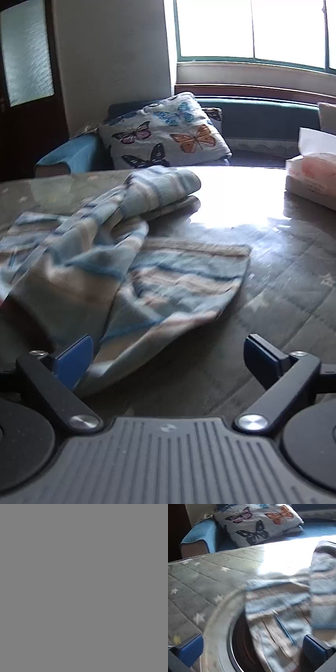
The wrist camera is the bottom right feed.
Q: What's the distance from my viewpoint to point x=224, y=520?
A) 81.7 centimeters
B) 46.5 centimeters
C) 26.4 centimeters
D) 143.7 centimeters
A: D
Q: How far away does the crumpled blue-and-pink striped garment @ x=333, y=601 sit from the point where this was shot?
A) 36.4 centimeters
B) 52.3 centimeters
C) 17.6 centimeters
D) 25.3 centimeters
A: D
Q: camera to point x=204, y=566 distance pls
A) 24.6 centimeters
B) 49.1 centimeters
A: B
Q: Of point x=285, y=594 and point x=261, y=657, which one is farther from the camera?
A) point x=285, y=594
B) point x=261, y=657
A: A
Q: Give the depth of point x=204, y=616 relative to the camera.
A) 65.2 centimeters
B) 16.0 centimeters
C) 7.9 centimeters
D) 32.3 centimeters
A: D
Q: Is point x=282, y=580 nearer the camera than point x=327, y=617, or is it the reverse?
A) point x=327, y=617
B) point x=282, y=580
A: A
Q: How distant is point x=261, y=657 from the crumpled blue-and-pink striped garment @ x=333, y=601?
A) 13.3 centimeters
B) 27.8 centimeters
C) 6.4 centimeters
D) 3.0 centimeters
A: A
